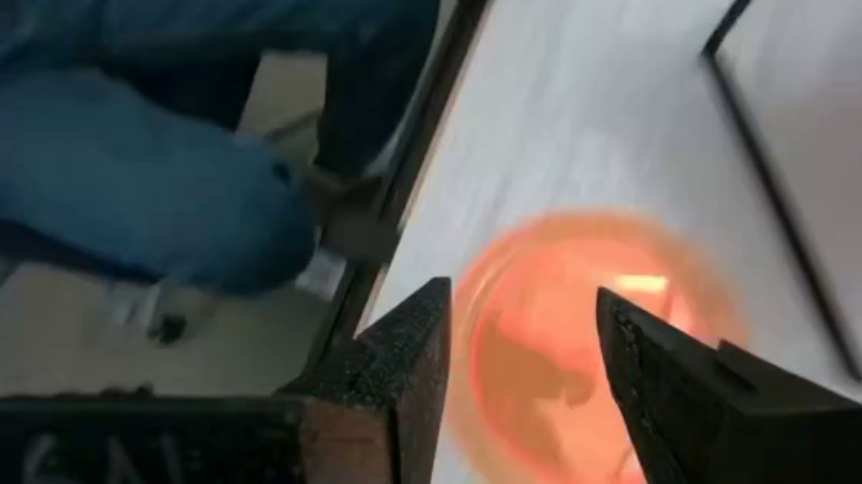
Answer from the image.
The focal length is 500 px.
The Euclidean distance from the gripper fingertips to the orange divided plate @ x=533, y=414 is 16.8 cm.
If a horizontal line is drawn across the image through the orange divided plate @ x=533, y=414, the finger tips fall above it.
